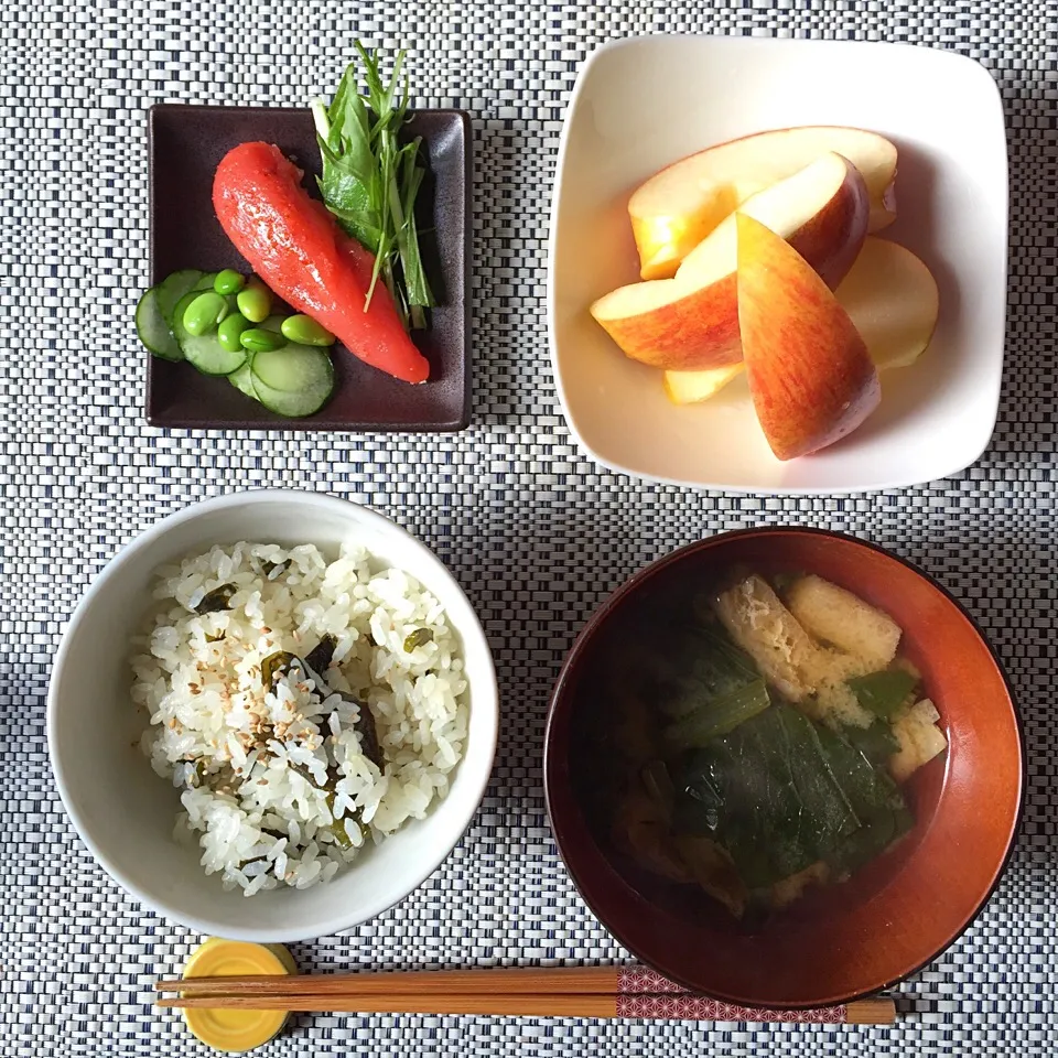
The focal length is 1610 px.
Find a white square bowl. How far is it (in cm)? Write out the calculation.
Location: (931, 222)
Edges: (558, 182), (1004, 317)
Size in the image = sqrt((1004 - 558)**2 + (317 - 182)**2) = 466 px
Physical size ~ 12.9 cm
Depth = focal length * physical size / size in the image = 1610 * 12.9 / 466 = 44.6 cm
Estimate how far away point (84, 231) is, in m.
0.47
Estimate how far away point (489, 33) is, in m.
0.46
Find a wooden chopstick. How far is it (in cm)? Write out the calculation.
Location: (497, 994)
Edges: (161, 989), (894, 1005)
Size in the image = sqrt((894 - 161)**2 + (1005 - 989)**2) = 733 px
Physical size ~ 20.6 cm
Depth = focal length * physical size / size in the image = 1610 * 20.6 / 733 = 45.2 cm
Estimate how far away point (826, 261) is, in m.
0.42
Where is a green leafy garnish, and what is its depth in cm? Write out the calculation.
Location: (376, 180)
Edges: (356, 43), (407, 325)
Size in the image = sqrt((407 - 356)**2 + (325 - 43)**2) = 287 px
Physical size ~ 7.9 cm
Depth = focal length * physical size / size in the image = 1610 * 7.9 / 287 = 44.3 cm
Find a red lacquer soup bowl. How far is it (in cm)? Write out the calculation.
Location: (878, 893)
Edges: (584, 896), (1011, 701)
Size in the image = sqrt((1011 - 584)**2 + (896 - 701)**2) = 469 px
Physical size ~ 12.4 cm
Depth = focal length * physical size / size in the image = 1610 * 12.4 / 469 = 42.6 cm
